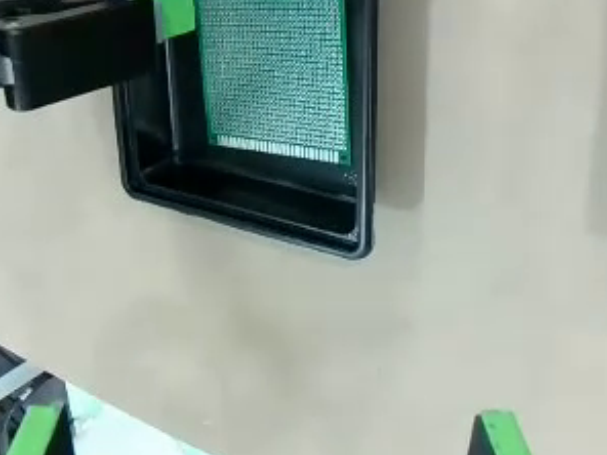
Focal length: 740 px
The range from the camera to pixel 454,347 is 0.323 m.
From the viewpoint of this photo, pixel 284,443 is 0.414 m away.
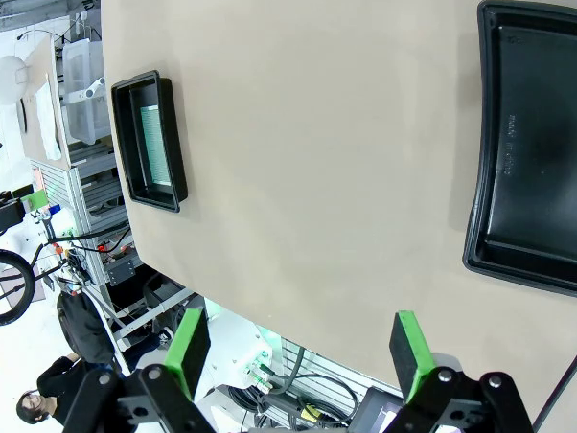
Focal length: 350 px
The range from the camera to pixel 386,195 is 0.286 m.
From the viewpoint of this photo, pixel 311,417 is 0.679 m away.
